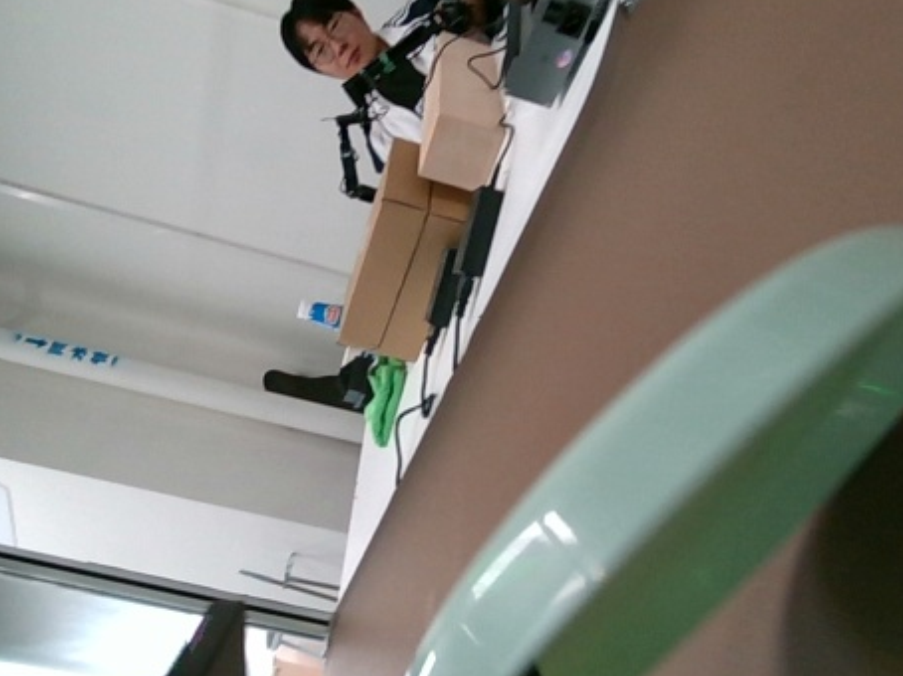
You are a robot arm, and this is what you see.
[request] For the fingers to point straight at the small round pale mint-green plate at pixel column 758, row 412, how much horizontal and vertical travel is needed? Use a full sentence.
[reply] To aim the arm at the small round pale mint-green plate, jog it 0.069 m right and 0.055 m up.
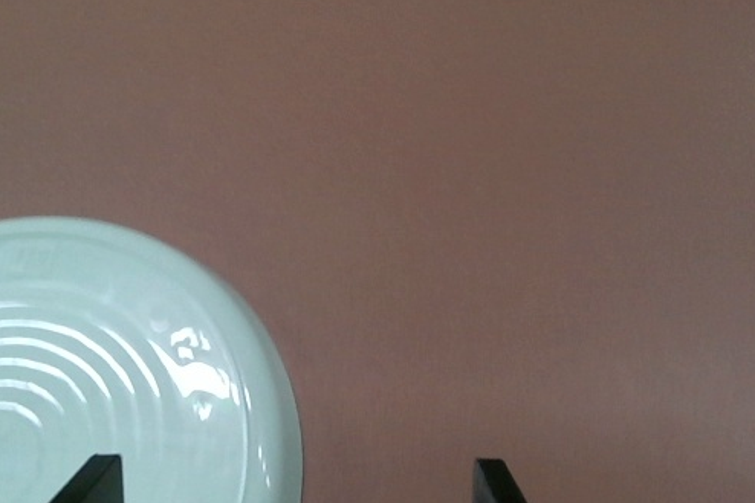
[request] For the fingers to point straight at the small round pale mint-green plate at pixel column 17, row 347, how much horizontal and vertical travel is needed? Use a full sentence.
[reply] To aim the arm at the small round pale mint-green plate, jog it 0.092 m left and 0.027 m up.
